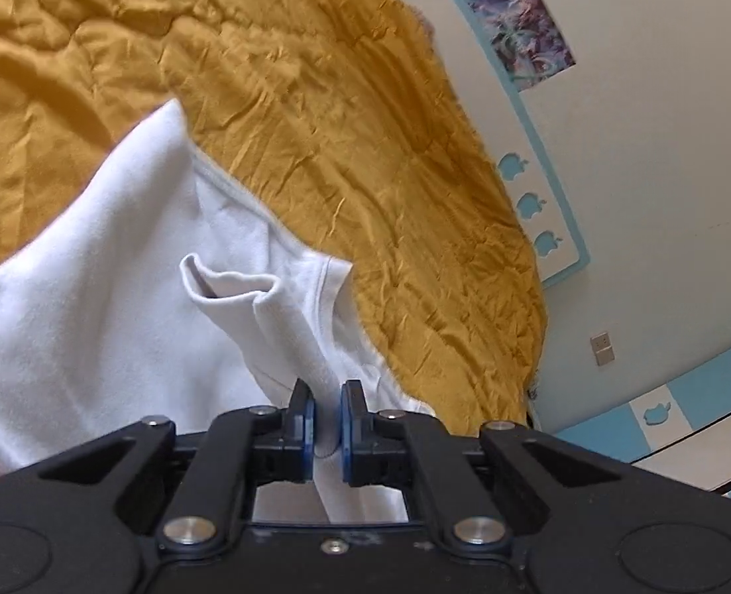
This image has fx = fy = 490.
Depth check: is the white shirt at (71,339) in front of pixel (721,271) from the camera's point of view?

yes

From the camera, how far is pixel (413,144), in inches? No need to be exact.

53

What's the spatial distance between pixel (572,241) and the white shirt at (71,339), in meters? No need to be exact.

1.93

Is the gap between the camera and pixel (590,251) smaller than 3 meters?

yes

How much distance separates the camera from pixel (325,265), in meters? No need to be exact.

0.37

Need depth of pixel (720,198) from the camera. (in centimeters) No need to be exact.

167

